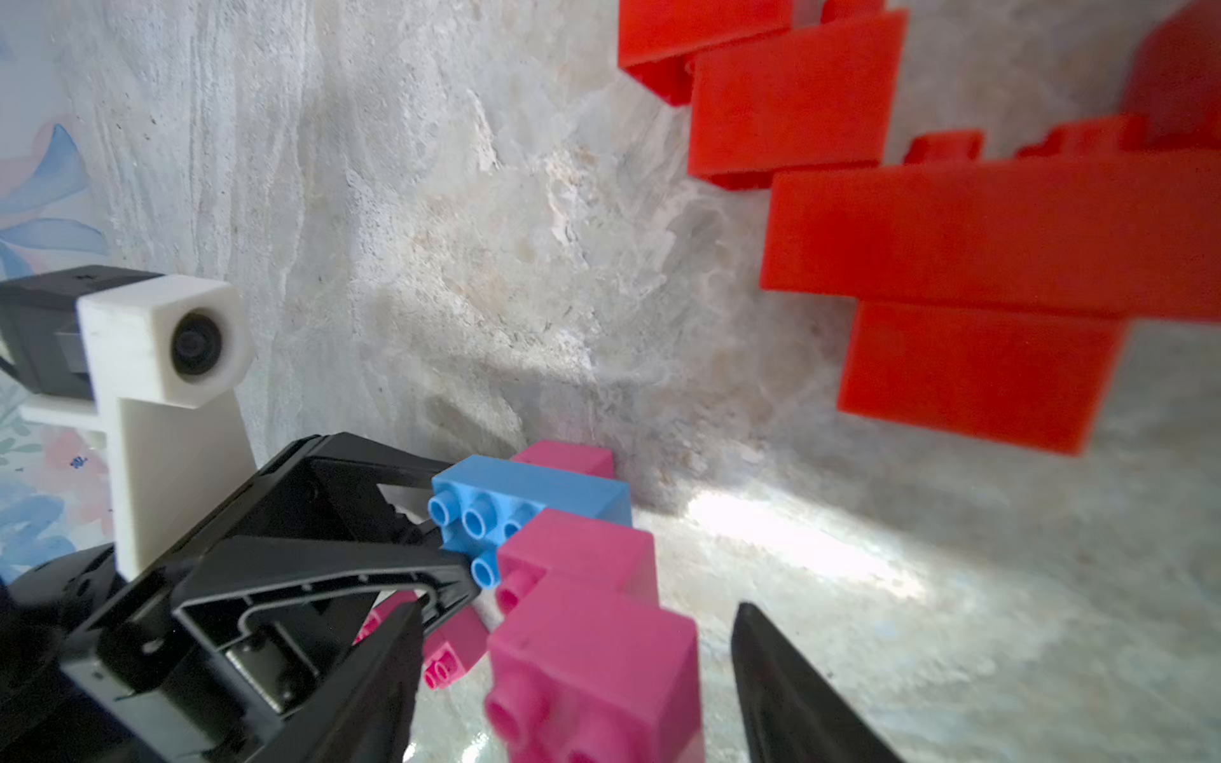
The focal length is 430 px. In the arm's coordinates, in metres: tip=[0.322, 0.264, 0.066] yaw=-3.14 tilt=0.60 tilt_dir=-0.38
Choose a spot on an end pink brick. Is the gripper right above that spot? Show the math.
End pink brick: at (595, 660)
Spot straight below the gripper: (587, 626)
Error right in the image ≈ 0.012 m
Error up in the image ≈ 0.012 m, after correcting for the viewing angle (in raw pixels, the point is below the landing spot)
Image right, in the arm's axes = (cos(yaw), sin(yaw)) = (cos(-3.14), sin(-3.14)) = (-1.000, -0.002)
Image up, in the arm's axes = (-sin(yaw), cos(yaw)) = (0.002, -1.000)
Move = error right × image right + error up × image up = 0.012 × (-1.000, -0.002) + 0.012 × (0.002, -1.000) = (-0.012, -0.012) m
Target = tip + move = (0.322, 0.264) + (-0.012, -0.012) = (0.310, 0.252) m
Length of the move = √((-0.012)² + (-0.012)²) = 0.017 m
Lined up (within 0.02 m)? 0.017 < 0.02, so yes
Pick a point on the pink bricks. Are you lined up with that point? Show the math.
Pink bricks: at (580, 561)
Spot straight below the gripper: (587, 626)
Error right in the image ≈ -0.003 m
Error up in the image ≈ 0.014 m
Image right, in the arm's axes = (cos(yaw), sin(yaw)) = (cos(-3.14), sin(-3.14)) = (-1.000, -0.002)
Image up, in the arm's axes = (-sin(yaw), cos(yaw)) = (0.002, -1.000)
Move = error right × image right + error up × image up = -0.003 × (-1.000, -0.002) + 0.014 × (0.002, -1.000) = (0.003, -0.014) m
Target = tip + move = (0.322, 0.264) + (0.003, -0.014) = (0.325, 0.250) m
Length of the move = √(0.003² + (-0.014)²) = 0.014 m
Lined up (within 0.02 m)? 0.014 < 0.02, so yes
